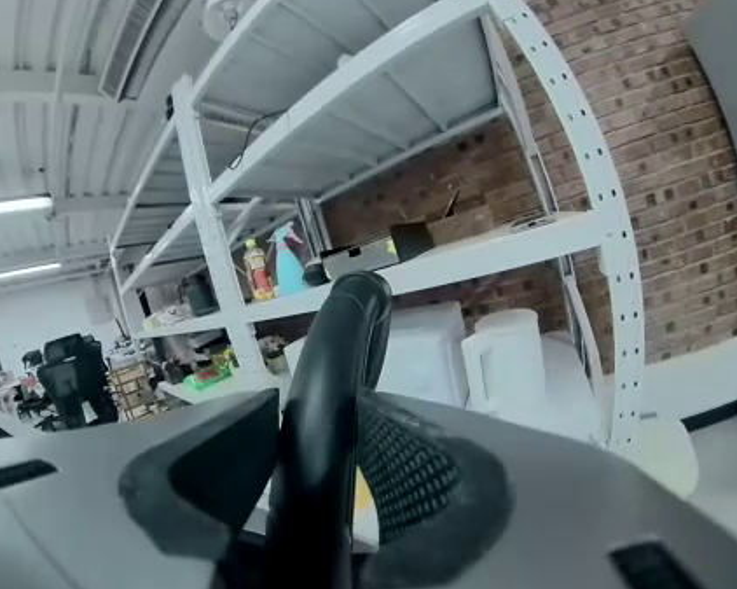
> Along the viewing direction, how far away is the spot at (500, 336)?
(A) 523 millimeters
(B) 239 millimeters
(A)
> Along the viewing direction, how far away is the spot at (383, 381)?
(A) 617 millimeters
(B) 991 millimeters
(A)
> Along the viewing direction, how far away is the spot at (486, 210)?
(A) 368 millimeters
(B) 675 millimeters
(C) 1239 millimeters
(B)
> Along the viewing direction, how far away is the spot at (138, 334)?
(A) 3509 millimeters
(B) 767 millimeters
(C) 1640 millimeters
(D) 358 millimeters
(C)
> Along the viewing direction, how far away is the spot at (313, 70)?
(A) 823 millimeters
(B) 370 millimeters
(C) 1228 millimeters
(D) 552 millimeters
(A)
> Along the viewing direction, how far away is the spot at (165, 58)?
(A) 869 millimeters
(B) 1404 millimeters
(A)
